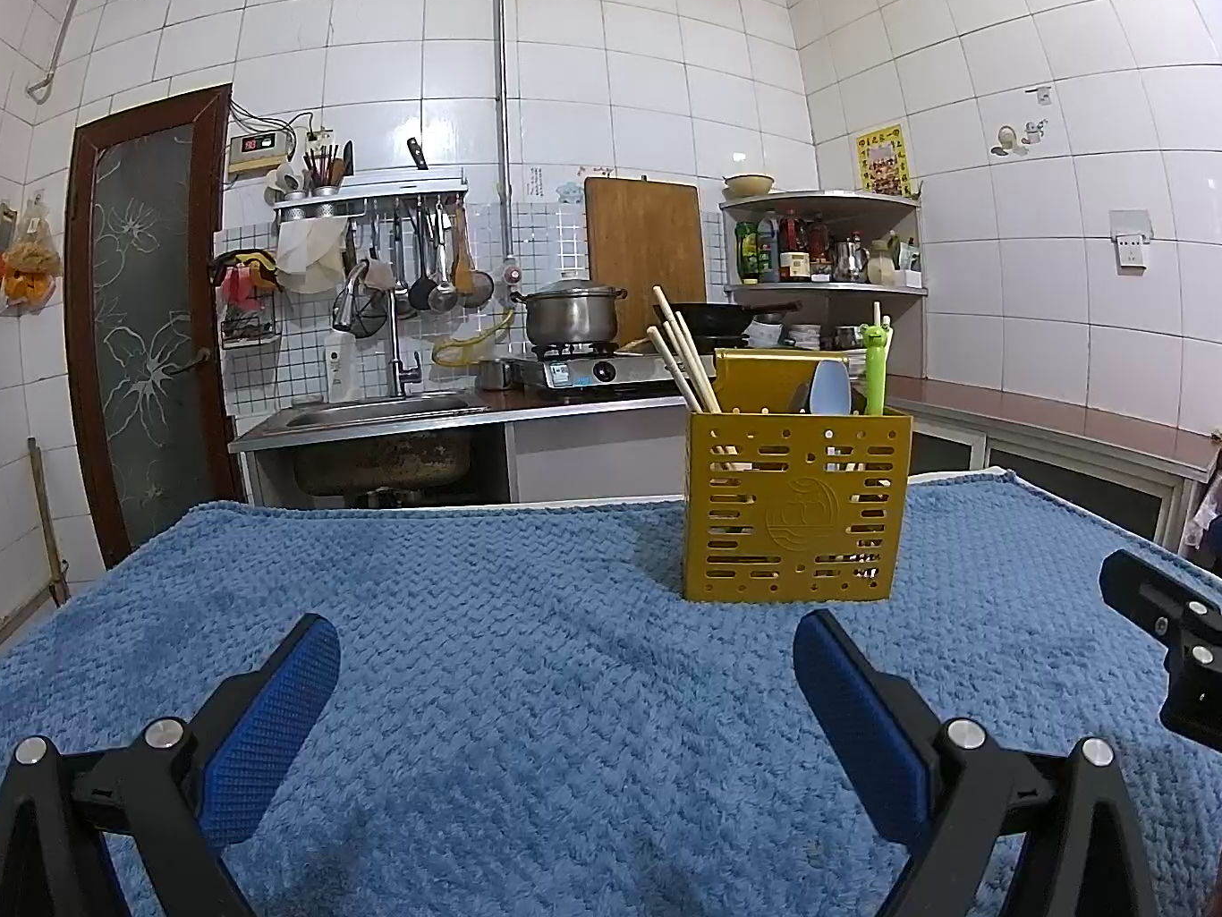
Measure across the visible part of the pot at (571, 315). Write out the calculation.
Real span ≈ 16.7 cm
Edge pixels: (567, 280), (570, 345)
Span in pixels = √((570 - 567)² + (345 - 280)²) = 65 px
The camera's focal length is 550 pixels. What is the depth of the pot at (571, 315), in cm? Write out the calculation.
Distance = focal length × real span / span in pixels = 550 × 16.7 / 65 = 141.3 cm
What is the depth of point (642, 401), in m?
1.273
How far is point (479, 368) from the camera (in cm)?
168.8
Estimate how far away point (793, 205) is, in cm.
168.9
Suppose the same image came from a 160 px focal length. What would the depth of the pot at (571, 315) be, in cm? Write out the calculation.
Distance = focal length × real span / span in pixels = 160 × 16.7 / 65 = 41.1 cm
